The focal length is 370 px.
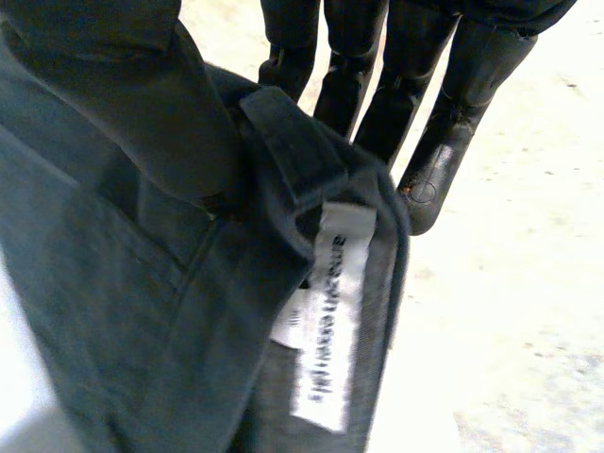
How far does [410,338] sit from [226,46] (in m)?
0.73

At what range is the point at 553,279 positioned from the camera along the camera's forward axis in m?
0.67

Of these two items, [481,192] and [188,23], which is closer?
[481,192]

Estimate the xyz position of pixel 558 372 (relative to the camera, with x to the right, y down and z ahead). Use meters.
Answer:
(0.486, 0.279, 0.689)

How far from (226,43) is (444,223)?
0.59m

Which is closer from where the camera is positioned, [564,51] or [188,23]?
[564,51]

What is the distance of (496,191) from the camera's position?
26.73 inches

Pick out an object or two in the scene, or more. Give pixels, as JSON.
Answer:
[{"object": "white label", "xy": [326, 312]}]

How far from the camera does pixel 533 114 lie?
0.64 m

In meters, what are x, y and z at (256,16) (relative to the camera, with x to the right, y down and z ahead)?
(-0.089, -0.433, 0.773)

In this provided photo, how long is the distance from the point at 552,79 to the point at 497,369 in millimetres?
542

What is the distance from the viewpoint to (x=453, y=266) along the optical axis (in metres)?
0.72

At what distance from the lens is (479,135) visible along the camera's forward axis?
67.5 cm

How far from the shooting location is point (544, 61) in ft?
2.06

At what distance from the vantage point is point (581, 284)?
657 mm

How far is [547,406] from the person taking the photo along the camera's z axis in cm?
70.3

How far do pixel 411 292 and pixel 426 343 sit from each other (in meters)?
0.11
